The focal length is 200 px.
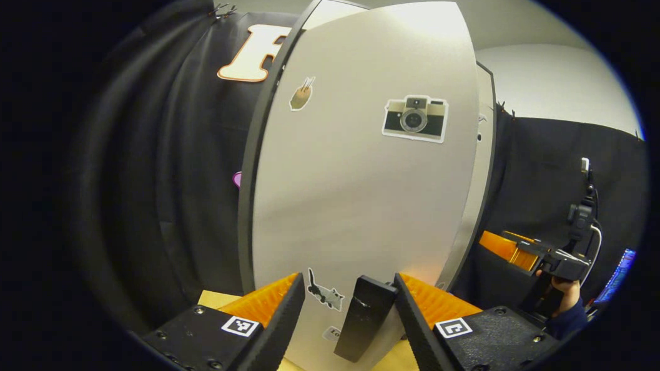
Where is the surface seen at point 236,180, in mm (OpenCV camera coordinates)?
(-307, -20, 608)

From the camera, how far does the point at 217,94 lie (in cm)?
52.6

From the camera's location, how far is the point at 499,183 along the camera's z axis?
0.61 meters

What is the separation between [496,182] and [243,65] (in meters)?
1.08

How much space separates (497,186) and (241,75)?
107.6cm

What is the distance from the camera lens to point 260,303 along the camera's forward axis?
9.0 cm

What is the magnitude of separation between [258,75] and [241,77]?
0.192 feet

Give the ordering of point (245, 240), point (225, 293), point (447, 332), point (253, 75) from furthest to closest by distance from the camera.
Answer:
point (225, 293), point (253, 75), point (245, 240), point (447, 332)

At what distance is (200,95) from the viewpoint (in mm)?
510

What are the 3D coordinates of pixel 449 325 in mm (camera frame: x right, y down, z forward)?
(49, 69, 53)

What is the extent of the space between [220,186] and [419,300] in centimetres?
66.2

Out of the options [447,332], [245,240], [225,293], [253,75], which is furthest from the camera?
[225,293]

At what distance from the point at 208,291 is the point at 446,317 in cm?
86.8

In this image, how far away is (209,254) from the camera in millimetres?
622

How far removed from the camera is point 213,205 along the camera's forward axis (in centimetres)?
60.2

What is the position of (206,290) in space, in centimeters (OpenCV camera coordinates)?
(-54.6, 49.1, 62.2)

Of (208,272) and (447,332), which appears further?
(208,272)

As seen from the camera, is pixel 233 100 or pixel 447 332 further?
pixel 233 100

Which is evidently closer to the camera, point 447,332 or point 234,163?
point 447,332

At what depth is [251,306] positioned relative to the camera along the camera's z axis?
0.280 feet

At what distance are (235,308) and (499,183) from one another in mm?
921

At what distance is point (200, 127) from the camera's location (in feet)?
1.77

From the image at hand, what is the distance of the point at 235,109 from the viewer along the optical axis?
55.4cm
